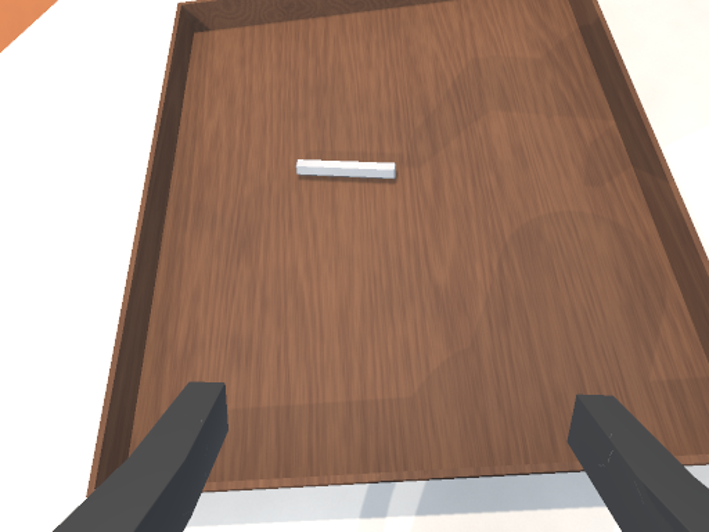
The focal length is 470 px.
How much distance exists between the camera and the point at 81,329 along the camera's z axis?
23.7cm

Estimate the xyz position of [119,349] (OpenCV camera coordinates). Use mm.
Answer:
(-102, 36, 205)

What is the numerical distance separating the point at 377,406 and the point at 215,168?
0.162m

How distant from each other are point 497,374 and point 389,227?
0.088 metres

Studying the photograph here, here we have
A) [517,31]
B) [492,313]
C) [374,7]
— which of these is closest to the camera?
[492,313]

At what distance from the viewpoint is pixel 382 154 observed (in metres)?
0.262

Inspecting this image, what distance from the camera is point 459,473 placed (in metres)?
0.170

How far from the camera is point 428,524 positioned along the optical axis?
18.4 cm

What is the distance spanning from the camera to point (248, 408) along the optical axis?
208mm

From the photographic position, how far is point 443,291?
8.77 inches

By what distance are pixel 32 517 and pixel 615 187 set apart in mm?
308

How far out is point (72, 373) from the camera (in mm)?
227

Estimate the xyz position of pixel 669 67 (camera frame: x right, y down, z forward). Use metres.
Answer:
(0.183, -0.115, 0.273)

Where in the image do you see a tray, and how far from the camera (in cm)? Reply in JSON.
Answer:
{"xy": [418, 268], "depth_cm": 23.0}

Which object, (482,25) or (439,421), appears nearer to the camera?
(439,421)

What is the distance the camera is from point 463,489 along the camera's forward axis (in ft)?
0.617

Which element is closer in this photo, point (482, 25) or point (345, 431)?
point (345, 431)

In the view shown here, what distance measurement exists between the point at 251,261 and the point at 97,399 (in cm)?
9.6
